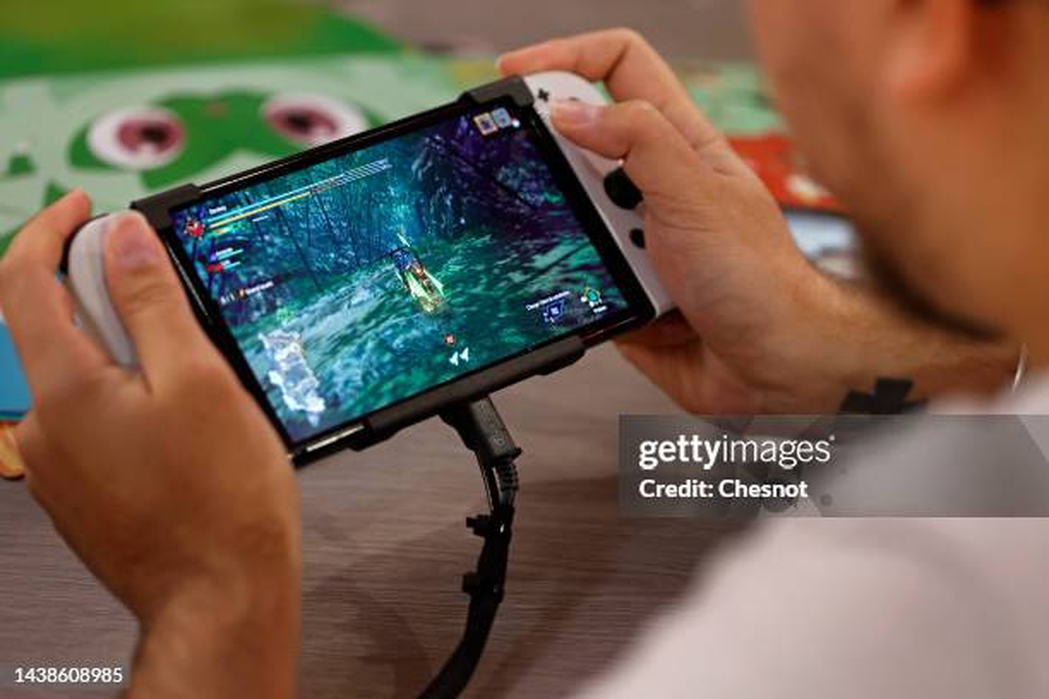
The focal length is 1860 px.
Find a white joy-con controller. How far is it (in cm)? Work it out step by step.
Position in the image: (602, 180)
Edges: (549, 72), (667, 312)
Size in pixels = sqrt((667 - 549)**2 + (312 - 72)**2) = 267 px
Actual size ~ 10.3 cm
Depth = focal length * actual size / size in pixels = 1860 * 10.3 / 267 = 71.8 cm
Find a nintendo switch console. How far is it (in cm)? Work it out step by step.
Position in the image: (401, 264)
Edges: (83, 321), (638, 223)
Size in pixels = sqrt((638 - 83)**2 + (321 - 223)**2) = 564 px
Actual size ~ 20.4 cm
Depth = focal length * actual size / size in pixels = 1860 * 20.4 / 564 = 67.3 cm
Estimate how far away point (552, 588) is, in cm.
67.2
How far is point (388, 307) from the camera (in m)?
0.666
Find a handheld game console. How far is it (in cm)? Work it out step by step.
Position in the image: (587, 170)
Edges: (72, 293), (628, 180)
Size in pixels = sqrt((628 - 72)**2 + (293 - 180)**2) = 567 px
Actual size ~ 21.7 cm
Depth = focal length * actual size / size in pixels = 1860 * 21.7 / 567 = 71.2 cm
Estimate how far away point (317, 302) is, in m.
0.658
